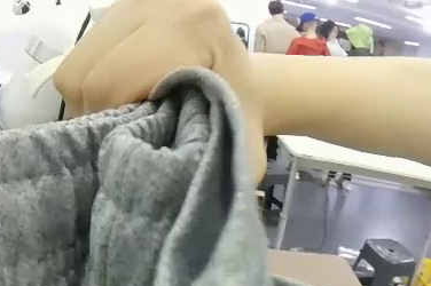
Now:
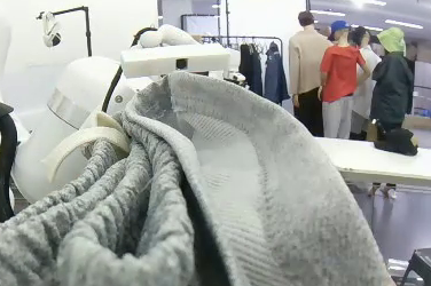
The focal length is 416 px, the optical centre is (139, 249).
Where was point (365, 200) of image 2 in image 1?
[318, 189]
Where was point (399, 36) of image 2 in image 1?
[368, 33]
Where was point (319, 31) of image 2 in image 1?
[287, 21]
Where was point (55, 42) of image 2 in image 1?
[24, 11]
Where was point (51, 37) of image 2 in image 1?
[20, 5]
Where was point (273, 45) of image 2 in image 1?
[240, 30]
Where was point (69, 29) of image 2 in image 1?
out of view
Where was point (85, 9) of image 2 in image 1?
out of view
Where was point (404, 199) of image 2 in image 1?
[357, 192]
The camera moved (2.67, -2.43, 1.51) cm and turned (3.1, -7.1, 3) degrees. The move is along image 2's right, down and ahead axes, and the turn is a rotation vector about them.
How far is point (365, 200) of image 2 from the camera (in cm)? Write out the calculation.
In image 1: (318, 189)
Lens distortion: too large to triangulate
Depth by eye: about 357.4 cm
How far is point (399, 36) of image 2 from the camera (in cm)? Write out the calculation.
In image 1: (368, 33)
Lens distortion: too large to triangulate
Depth by eye: about 282.9 cm
